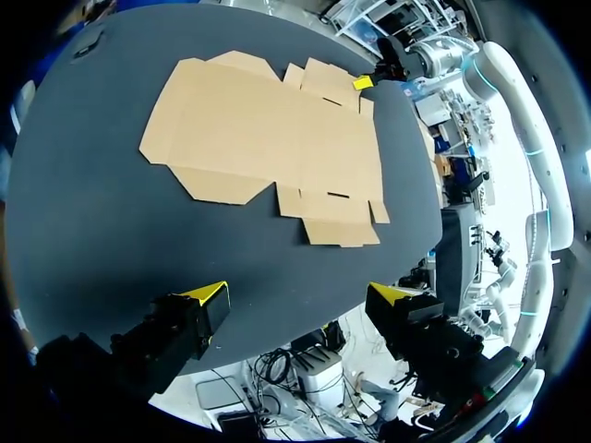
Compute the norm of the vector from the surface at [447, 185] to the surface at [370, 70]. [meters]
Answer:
3.666 m.
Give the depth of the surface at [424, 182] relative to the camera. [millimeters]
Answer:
542 mm.
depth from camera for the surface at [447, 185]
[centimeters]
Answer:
297.0 cm.
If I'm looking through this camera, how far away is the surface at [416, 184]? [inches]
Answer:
19.6 in.
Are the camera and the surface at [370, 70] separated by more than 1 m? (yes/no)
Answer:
No.
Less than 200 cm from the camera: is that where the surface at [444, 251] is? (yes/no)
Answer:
Yes.
